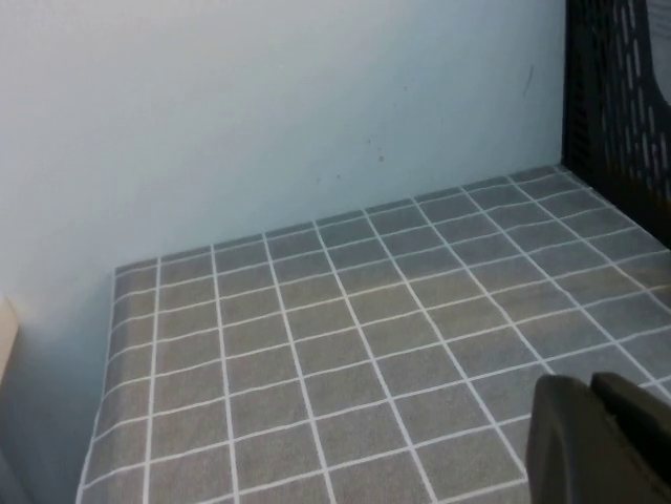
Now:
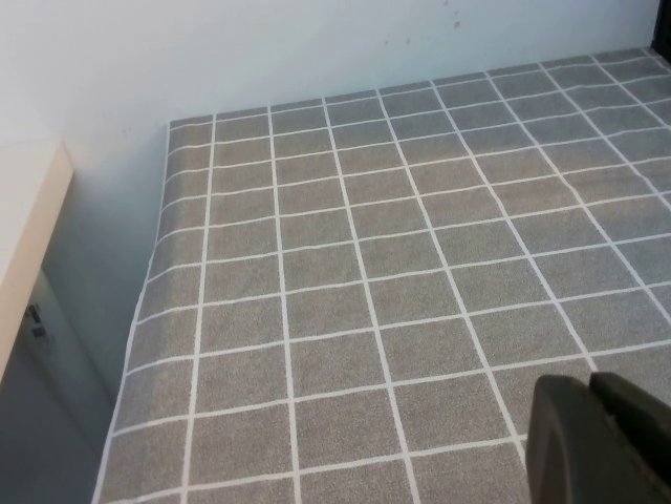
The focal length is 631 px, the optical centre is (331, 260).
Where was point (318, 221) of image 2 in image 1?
[263, 359]
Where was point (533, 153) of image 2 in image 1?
[461, 275]
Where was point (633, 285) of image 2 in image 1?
hidden
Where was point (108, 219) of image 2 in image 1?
[56, 369]
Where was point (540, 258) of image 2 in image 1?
[477, 381]
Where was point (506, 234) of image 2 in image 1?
[444, 359]
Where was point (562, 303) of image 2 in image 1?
[502, 427]
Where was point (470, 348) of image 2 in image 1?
[418, 482]
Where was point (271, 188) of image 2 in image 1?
[216, 329]
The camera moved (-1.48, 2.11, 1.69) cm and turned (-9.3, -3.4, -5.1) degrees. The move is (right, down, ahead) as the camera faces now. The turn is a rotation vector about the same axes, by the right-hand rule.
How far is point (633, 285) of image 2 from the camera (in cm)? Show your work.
In image 1: hidden, so can't triangulate
Depth by eye ≈ 35.3 cm
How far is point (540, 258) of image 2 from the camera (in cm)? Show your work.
In image 1: (477, 381)
Lens distortion: small
With the camera's turn undone = (477, 381) rotated by (9.3, 3.4, 5.1) degrees = (507, 292)
Disparity in y = 292 − 258 = 34 px
Pixels from centre = 292 − 260 = 32 px
Depth = (focal length × move down − pixels from centre × move ahead) ÷ disparity = (631 × 2.11 − 32 × 1.69) ÷ 34 = (1331.41 − 54.08) ÷ 34 = 1277.33 ÷ 34 = 37.6 cm
